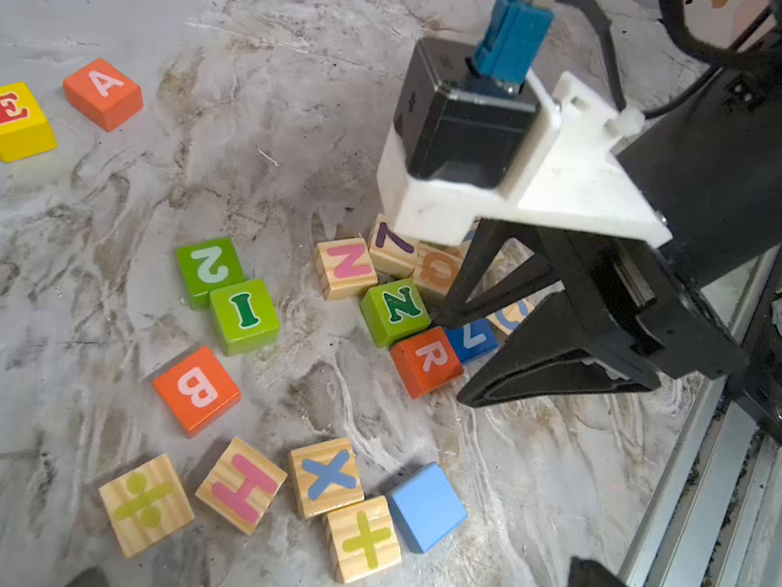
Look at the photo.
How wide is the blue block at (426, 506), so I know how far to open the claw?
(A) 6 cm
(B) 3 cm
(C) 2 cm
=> (B) 3 cm
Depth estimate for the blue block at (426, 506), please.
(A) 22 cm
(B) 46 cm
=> (A) 22 cm
